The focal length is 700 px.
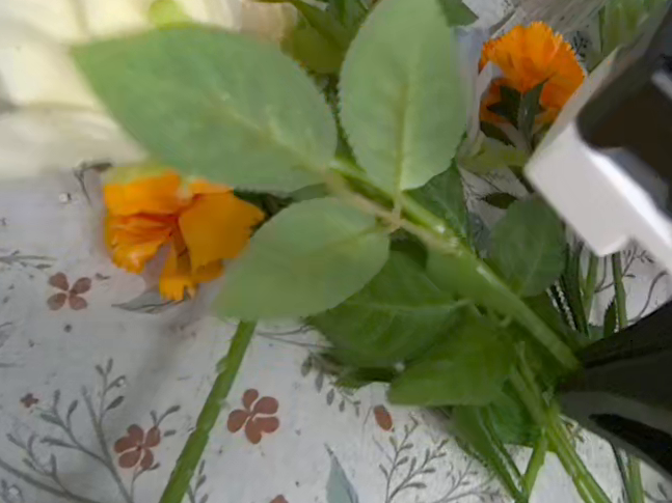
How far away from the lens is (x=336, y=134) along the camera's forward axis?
17.0 cm

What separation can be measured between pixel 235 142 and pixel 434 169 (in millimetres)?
47

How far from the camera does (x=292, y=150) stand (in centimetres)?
16.4

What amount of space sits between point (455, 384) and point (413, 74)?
10.3 centimetres

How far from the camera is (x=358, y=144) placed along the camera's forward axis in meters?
0.167

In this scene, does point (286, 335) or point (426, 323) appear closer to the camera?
point (426, 323)

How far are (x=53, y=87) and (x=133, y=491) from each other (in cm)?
11.4

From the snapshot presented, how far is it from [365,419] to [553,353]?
0.244 feet

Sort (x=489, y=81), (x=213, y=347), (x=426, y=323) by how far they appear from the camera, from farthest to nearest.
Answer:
(x=489, y=81)
(x=213, y=347)
(x=426, y=323)

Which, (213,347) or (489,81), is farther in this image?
(489,81)

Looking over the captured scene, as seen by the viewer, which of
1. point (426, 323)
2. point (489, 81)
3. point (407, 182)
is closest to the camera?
point (407, 182)

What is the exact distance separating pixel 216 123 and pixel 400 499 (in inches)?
6.05

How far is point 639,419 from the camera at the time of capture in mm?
191

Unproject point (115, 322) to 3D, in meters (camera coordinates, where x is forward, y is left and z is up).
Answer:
(0.241, 0.065, -0.020)

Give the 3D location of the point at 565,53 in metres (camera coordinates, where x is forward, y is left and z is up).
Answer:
(0.305, -0.107, 0.087)

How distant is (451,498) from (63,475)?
5.03 inches

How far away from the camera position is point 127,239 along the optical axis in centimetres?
23.6

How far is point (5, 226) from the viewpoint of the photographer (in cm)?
23.8

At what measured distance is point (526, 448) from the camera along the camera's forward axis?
28.2 centimetres

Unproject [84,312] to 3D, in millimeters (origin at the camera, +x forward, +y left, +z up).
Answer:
(239, 73, -16)

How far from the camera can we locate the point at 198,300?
0.254 meters

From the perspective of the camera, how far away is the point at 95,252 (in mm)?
246
